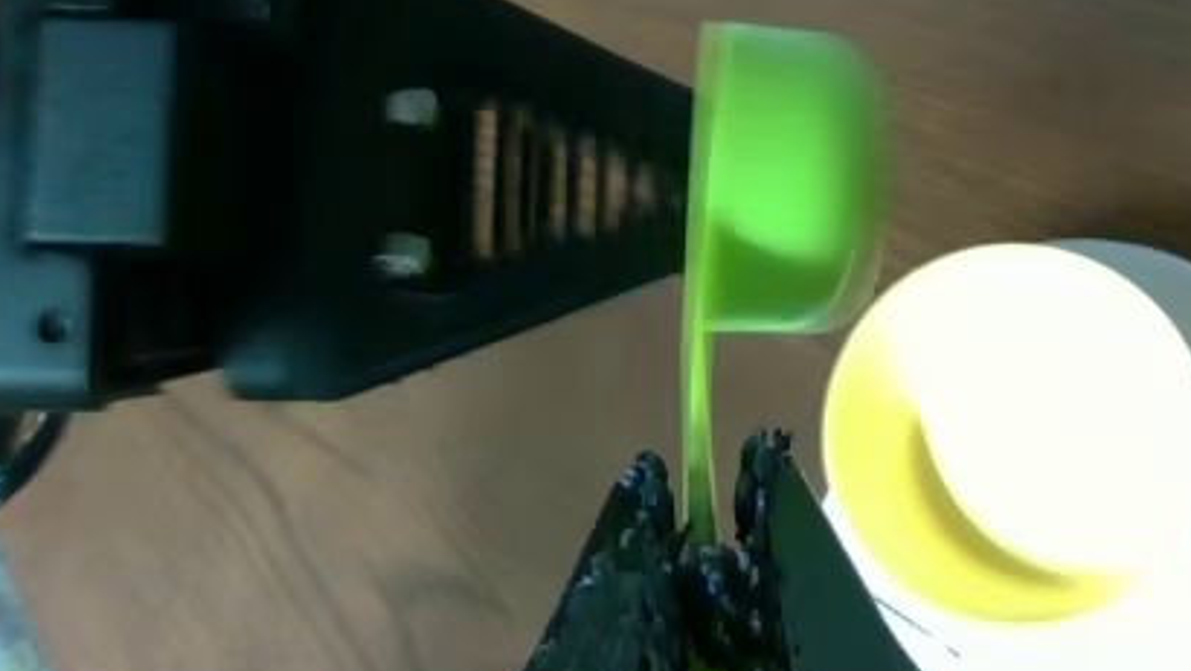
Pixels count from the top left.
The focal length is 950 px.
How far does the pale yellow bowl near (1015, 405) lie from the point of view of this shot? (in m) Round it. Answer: 0.33
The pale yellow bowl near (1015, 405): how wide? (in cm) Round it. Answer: 12
